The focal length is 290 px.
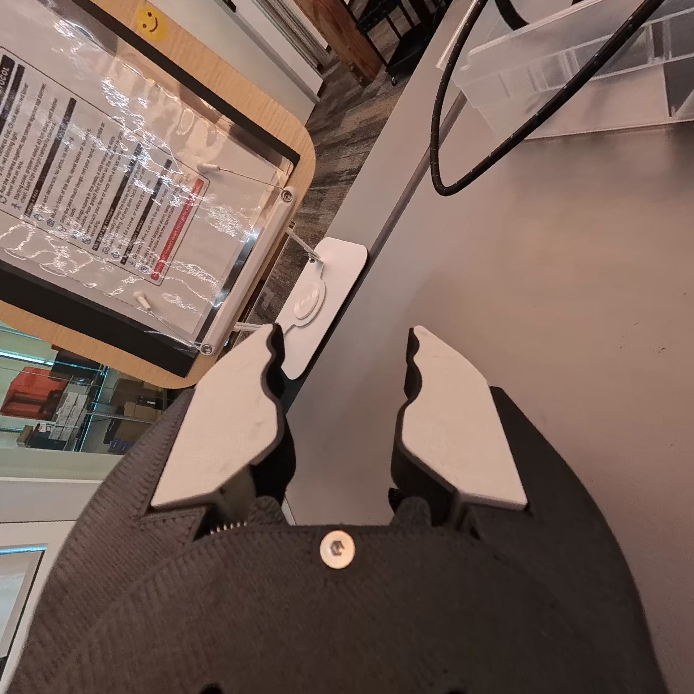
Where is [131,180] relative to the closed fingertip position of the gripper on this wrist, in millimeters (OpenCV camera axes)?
(-214, -157, 146)

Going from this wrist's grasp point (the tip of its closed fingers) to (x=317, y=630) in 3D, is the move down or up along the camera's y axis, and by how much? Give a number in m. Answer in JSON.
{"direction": "down", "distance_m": 0.049}

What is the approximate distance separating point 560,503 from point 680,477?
15.4cm

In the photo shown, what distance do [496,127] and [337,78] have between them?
13.143ft

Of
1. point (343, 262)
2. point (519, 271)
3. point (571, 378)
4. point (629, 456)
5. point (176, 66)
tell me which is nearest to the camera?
point (629, 456)

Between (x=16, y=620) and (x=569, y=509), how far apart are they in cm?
337.6

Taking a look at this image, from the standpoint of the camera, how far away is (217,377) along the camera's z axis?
0.095 m

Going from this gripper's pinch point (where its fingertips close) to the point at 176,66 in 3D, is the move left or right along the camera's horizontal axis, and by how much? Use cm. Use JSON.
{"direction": "left", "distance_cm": 16.1}

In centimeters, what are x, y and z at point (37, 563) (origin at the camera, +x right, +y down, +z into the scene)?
(-233.6, 163.0, 219.4)

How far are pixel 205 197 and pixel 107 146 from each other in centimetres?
9.1

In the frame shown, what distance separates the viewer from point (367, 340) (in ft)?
1.154

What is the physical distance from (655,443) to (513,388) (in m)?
0.076

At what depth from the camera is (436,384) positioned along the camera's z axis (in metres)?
0.091

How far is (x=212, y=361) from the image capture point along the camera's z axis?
1.156 feet

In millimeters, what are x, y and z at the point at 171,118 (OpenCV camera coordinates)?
(-171, -223, 284)

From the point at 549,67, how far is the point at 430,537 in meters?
0.301

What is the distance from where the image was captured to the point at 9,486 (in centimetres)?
219.7

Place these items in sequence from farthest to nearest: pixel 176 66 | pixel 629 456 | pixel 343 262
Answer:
pixel 343 262 → pixel 176 66 → pixel 629 456

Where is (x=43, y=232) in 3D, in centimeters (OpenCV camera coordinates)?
(-29.8, -11.2, 28.5)

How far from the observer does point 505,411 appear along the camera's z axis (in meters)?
0.082

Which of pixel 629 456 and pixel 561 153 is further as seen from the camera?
pixel 561 153

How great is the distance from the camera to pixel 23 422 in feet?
10.229

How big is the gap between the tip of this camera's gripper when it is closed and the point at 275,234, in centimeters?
22.5

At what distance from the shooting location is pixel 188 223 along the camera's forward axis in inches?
12.21

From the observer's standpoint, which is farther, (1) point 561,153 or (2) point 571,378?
(1) point 561,153

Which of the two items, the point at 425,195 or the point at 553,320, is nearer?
the point at 553,320

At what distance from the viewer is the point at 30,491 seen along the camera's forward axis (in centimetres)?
227.8
